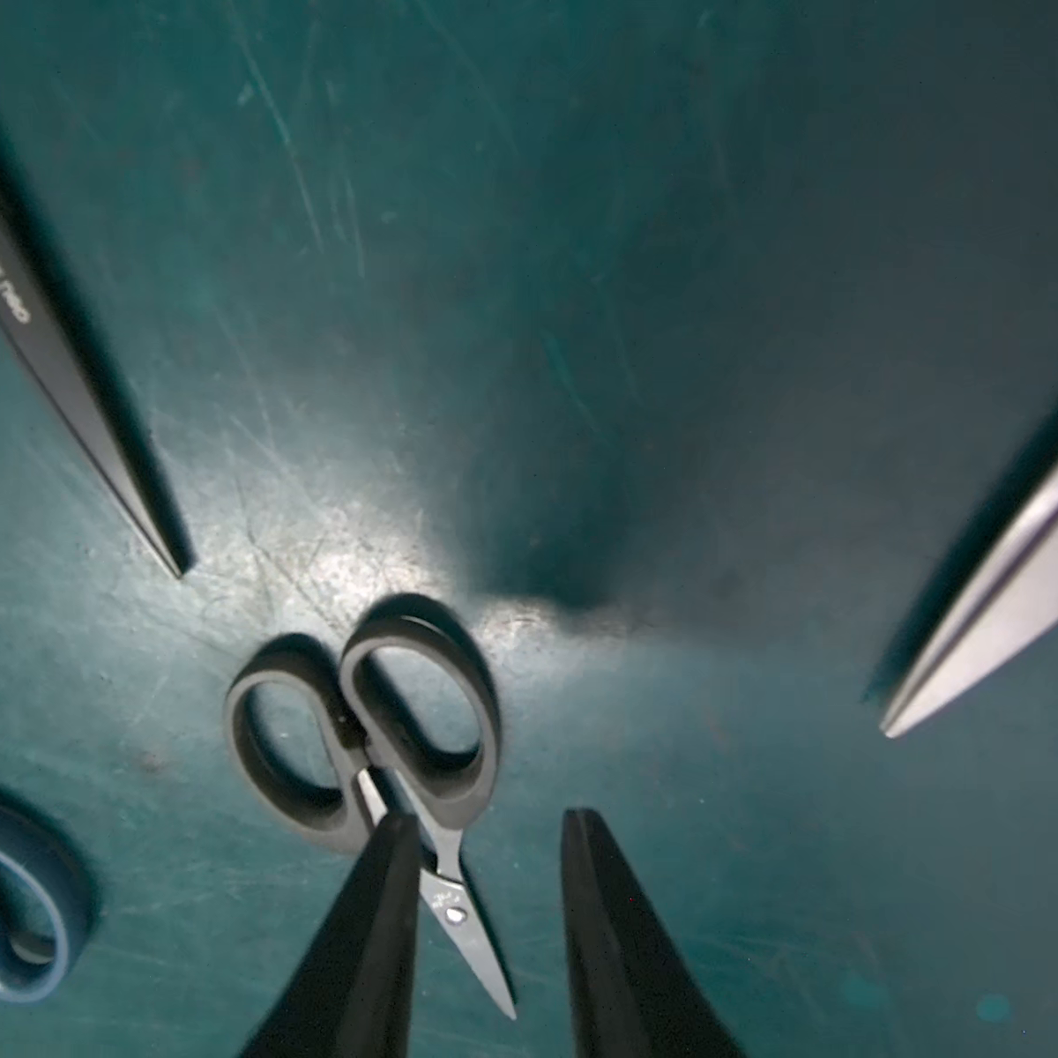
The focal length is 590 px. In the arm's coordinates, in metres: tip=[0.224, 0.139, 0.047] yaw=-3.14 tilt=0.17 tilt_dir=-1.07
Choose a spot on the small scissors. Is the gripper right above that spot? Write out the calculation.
Small scissors: pixel (364, 721)
Where the gripper would land: (474, 721)
Offset right in the image ≈ -0.024 m
Offset up in the image ≈ -0.001 m
Image right, in the arm's axes = (cos(yaw), sin(yaw)) = (cos(-3.14), sin(-3.14)) = (-1.000, -0.002)
Image up, in the arm's axes = (-sin(yaw), cos(yaw)) = (0.002, -1.000)
Move = offset right * image right + offset up * image up = -0.024 * (-1.000, -0.002) + (-0.001) * (0.002, -1.000) = (0.024, 0.001) m
Goal = tip + move = (0.224, 0.139) + (0.024, 0.001) = (0.248, 0.140) m
Length of the move = sqrt(0.024^2 + 0.001^2) = 0.024 m
Lined up (within 0.02 m)? 0.024 >= 0.02, so no
